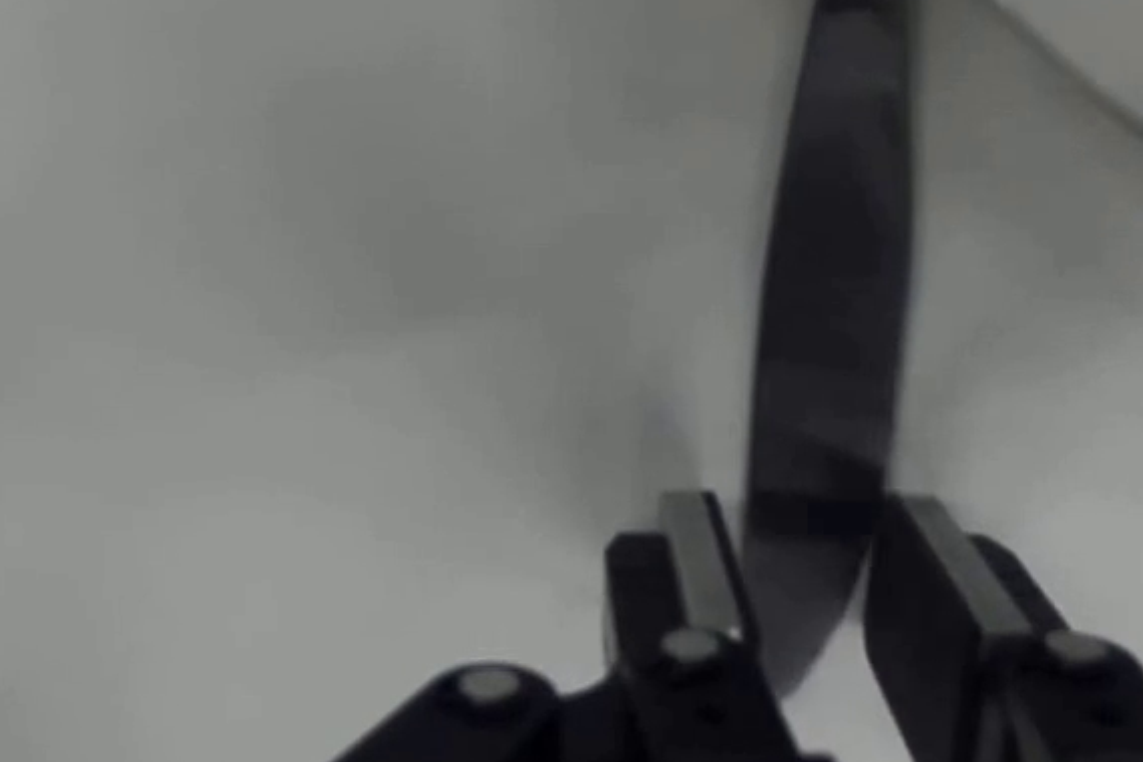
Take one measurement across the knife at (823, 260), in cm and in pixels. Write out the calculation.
Physical span ≈ 1.6 cm
Edge pixels: (766, 254), (910, 271)
Span in pixels = √((910 − 766)² + (271 − 254)²) = 145 px
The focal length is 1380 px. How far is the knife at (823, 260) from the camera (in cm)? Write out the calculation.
Distance from the camera = focal length × physical span / span in pixels = 1380 × 1.6 / 145 = 15.2 cm
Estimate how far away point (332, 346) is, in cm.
16.7
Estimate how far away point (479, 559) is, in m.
0.174
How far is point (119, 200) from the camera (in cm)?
16.3
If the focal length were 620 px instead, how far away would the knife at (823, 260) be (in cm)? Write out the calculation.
Distance from the camera = focal length × physical span / span in pixels = 620 × 1.6 / 145 = 6.8 cm
